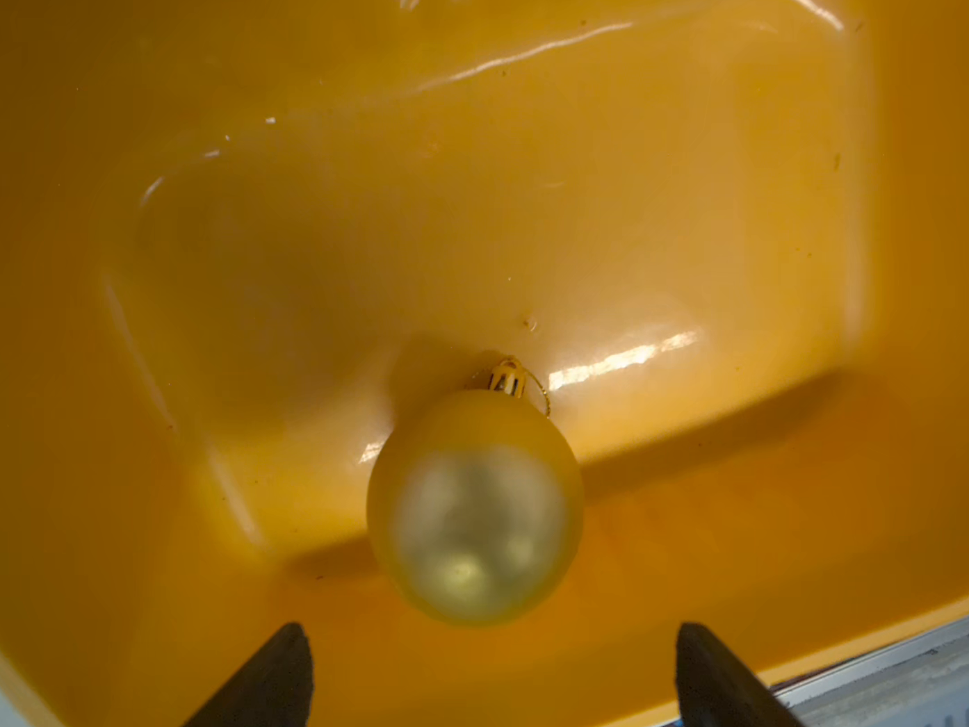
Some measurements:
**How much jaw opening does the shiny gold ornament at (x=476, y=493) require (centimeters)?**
6

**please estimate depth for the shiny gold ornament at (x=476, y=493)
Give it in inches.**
5

